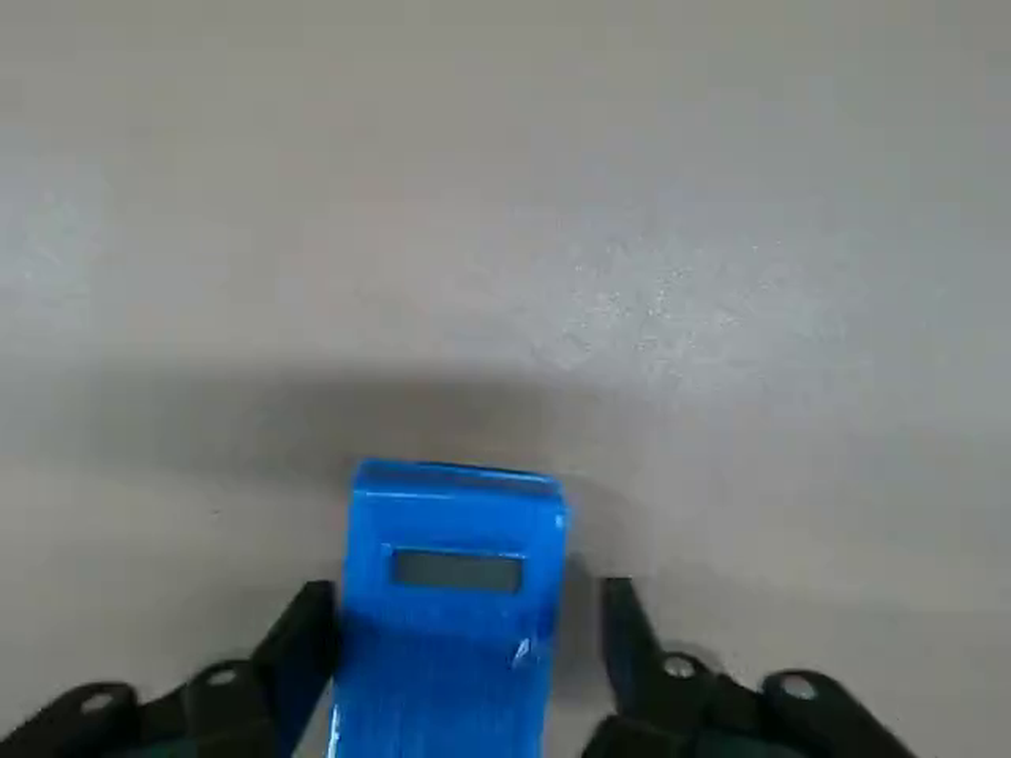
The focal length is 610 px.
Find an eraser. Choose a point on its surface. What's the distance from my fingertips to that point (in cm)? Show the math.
Where the fingertips would meet: at (474, 596), depth ~ 15.6 cm
Eraser: at (451, 585), depth ~ 13.8 cm
Ahead = object depth - fingertip depth = 13.8 - 15.6 = -1.8 cm
Right of the fingertips ~ -0.4 cm
Down from the fingertips ~ -0.9 cm
Total distance = sqrt(ahead**2 + right**2 + down**2) = sqrt((-1.8)**2 + (-0.4)**2 + (-0.9)**2) = 2.1 cm
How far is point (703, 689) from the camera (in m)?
0.10
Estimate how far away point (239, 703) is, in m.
0.10
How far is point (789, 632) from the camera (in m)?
0.17
